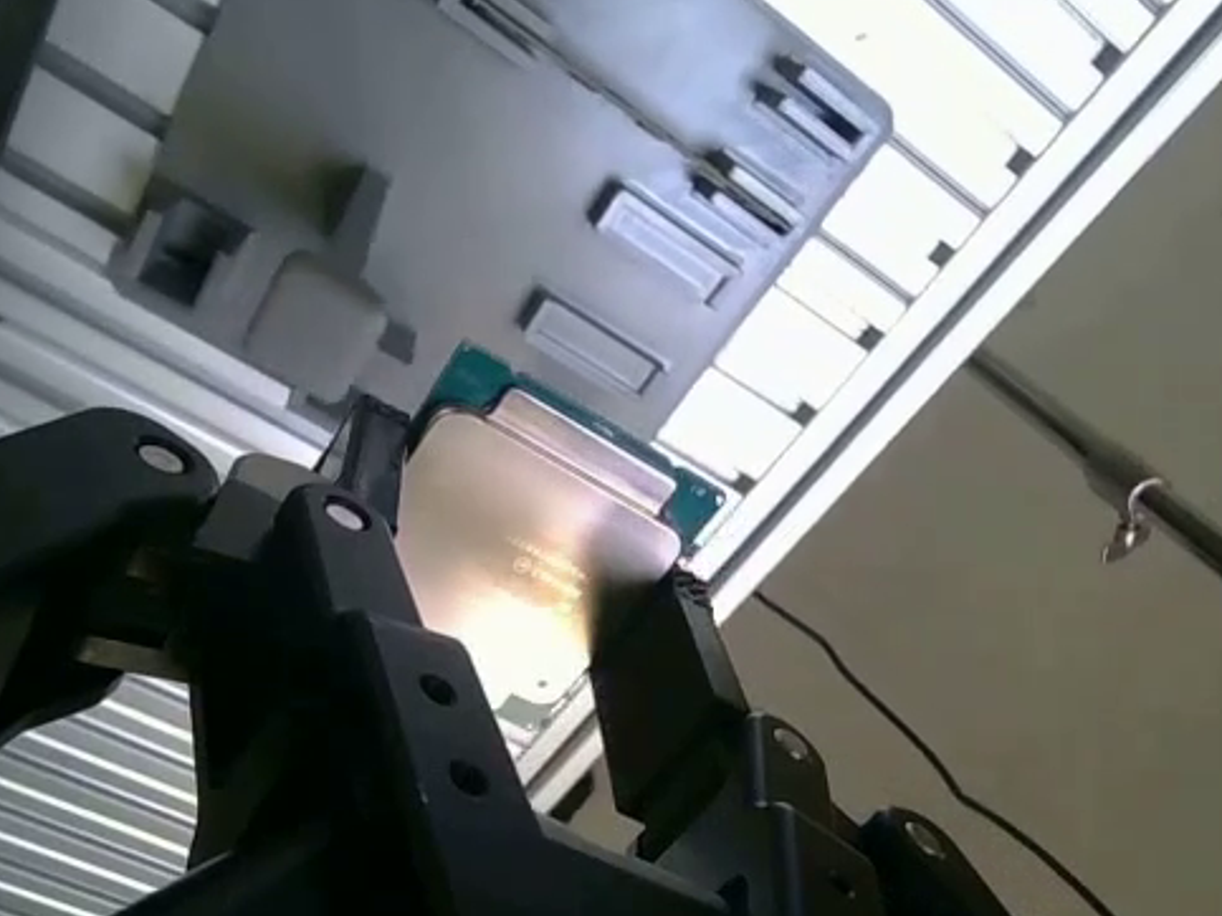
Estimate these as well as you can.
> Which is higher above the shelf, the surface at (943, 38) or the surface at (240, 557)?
surface at (240, 557)
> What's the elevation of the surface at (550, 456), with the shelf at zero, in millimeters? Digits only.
260
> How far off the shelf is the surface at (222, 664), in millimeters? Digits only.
305
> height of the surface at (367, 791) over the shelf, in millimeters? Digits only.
329
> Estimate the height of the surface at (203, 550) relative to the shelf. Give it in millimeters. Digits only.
298
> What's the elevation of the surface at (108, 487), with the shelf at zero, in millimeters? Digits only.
298
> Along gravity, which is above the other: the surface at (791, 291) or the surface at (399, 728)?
surface at (399, 728)
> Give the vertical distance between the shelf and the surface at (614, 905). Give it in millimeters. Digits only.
333
